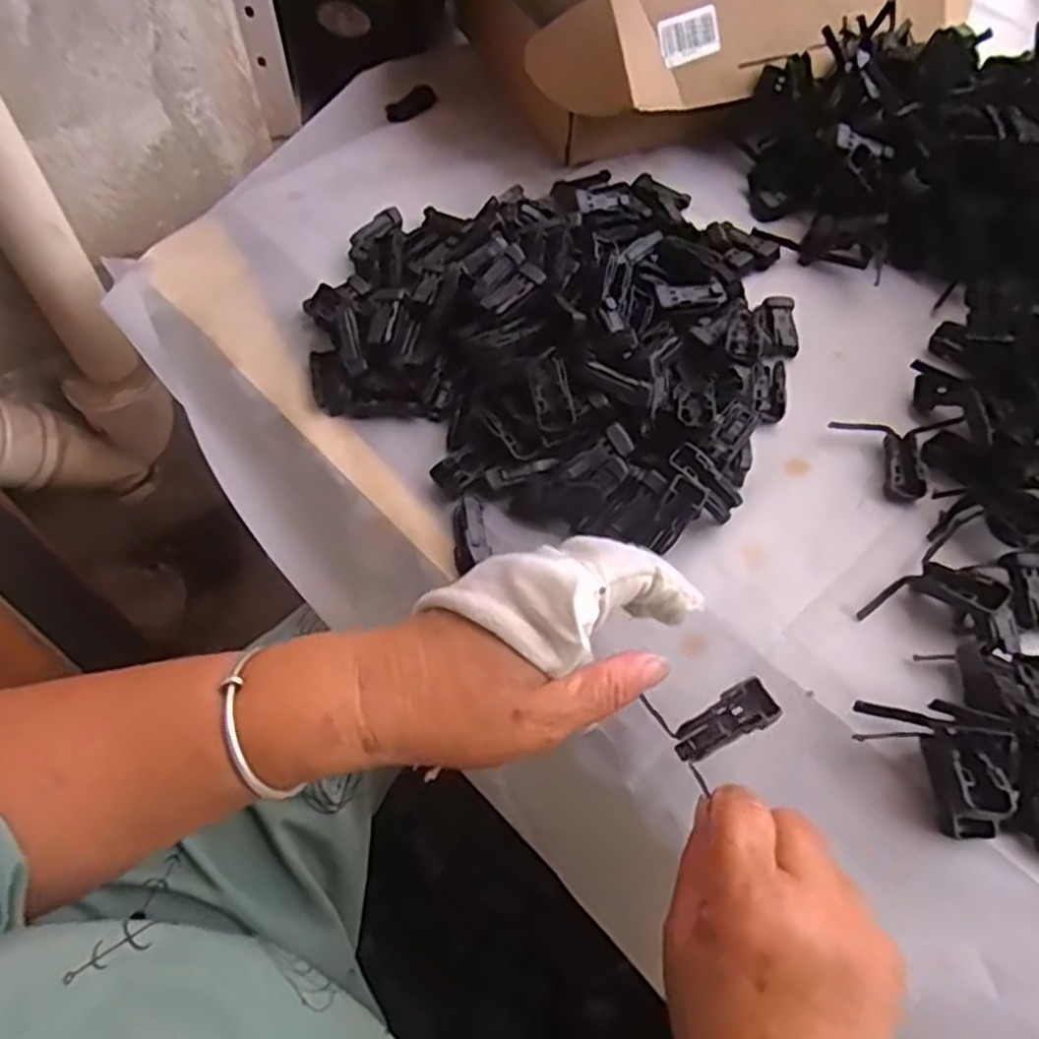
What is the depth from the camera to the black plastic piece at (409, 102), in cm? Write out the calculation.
Edge pixels: (387, 120), (434, 90)
Actual size across the view ≈ 4.9 cm
Size in pixels = √((434 − 387)² + (120 − 90)²) = 56 px
Focal length ≈ 740 px
Distance from the camera = focal length × actual size ÷ size in pixels = 740 × 4.9 ÷ 56 = 64.8 cm
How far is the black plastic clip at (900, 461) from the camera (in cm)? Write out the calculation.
Edge pixels: (827, 425), (957, 423)
Actual size across the view ≈ 7.8 cm
Size in pixels = √((957 − 827)² + (425 − 423)²) = 130 px
Distance from the camera = focal length × actual size ÷ size in pixels = 740 × 7.8 ÷ 130 = 44.4 cm
